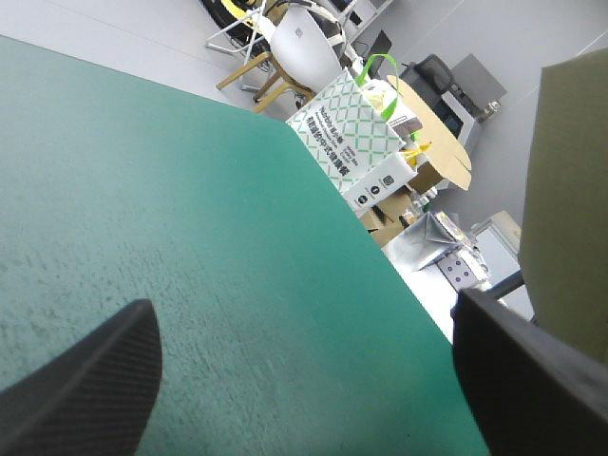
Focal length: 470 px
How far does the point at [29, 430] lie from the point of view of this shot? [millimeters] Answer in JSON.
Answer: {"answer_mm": 66}
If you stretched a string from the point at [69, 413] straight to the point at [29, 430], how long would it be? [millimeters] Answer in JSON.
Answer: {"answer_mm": 11}
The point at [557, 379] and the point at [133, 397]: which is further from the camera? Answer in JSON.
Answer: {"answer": "point at [133, 397]"}
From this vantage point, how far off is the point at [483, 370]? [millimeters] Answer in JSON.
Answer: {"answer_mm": 102}
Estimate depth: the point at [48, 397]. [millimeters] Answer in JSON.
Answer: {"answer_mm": 75}
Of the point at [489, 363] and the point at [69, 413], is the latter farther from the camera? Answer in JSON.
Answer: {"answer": false}
